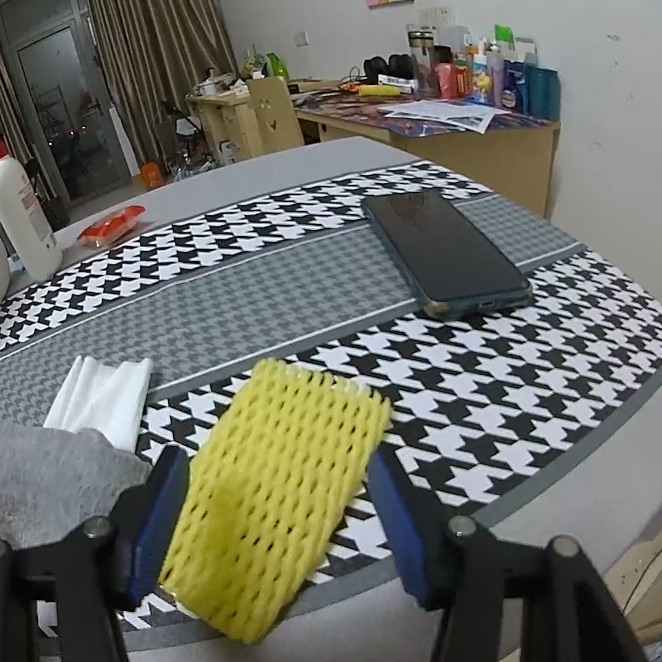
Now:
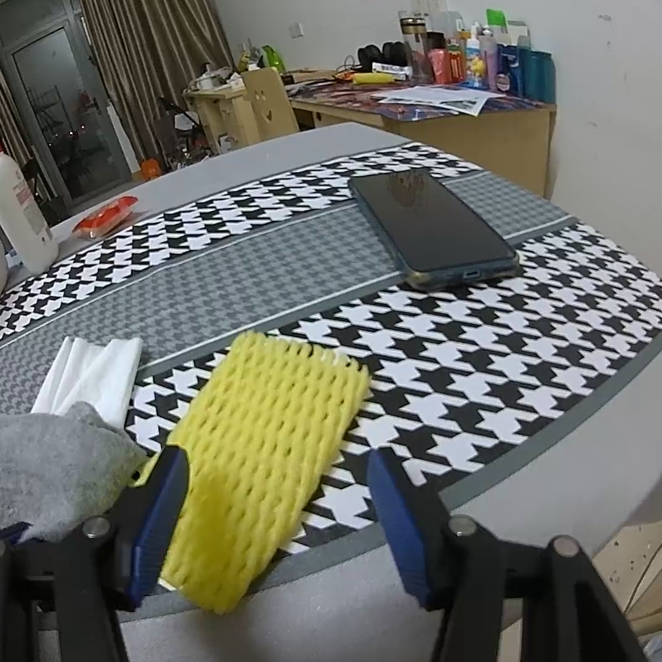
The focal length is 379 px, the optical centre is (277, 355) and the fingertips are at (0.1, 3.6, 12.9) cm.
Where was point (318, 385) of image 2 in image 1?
[342, 417]
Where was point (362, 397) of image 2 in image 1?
[383, 428]
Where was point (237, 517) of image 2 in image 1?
[265, 548]
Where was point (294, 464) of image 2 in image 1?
[320, 497]
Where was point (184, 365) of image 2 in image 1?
[200, 389]
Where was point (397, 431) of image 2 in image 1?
[416, 463]
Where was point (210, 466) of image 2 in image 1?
[235, 497]
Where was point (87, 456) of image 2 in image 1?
[105, 480]
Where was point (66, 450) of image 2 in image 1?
[84, 471]
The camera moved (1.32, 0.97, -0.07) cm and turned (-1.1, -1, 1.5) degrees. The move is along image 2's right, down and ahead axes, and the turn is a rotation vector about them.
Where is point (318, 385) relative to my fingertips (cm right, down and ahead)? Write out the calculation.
Same point in image 1: (342, 417)
Lens distortion: small
Corrected for the turn = (342, 417) rotated by (1.1, 1, -1.5) degrees = (350, 408)
Disparity in x = 350 - 318 = 32 px
Pixels from centre = 350 - 277 = 73 px
Depth = (focal length * move right - pixels from centre * move ahead) / disparity = (379 * 1.32 - 73 * (-0.07)) / 32 = (500.28 - (-5.11)) / 32 = 505.39 / 32 = 15.8 cm
Right of the camera = (x - centre x) * depth / focal length = (318 - 277) * 15.8 / 379 = 1.7 cm
Down from the camera = (y - centre y) * depth / focal length = (385 - 355) * 15.8 / 379 = 1.3 cm
From the fingertips = (right, down, depth) - fingertips = (1.7, 1.3, 15.8) - (0.1, 3.6, 12.9) = (1.6, -2.3, 2.9) cm
Between the fingers? no
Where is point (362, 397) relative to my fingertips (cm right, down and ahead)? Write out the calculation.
Same point in image 1: (383, 428)
Lens distortion: too large to triangulate
Estimated depth: about 15.3 cm
Right of the camera = (x - centre x) * depth / focal length = (362 - 277) * 15.3 / 379 = 3.4 cm
Down from the camera = (y - centre y) * depth / focal length = (397 - 355) * 15.3 / 379 = 1.7 cm
From the fingertips = (right, down, depth) - fingertips = (3.4, 1.7, 15.3) - (0.1, 3.6, 12.9) = (3.3, -1.9, 2.4) cm
Between the fingers? no
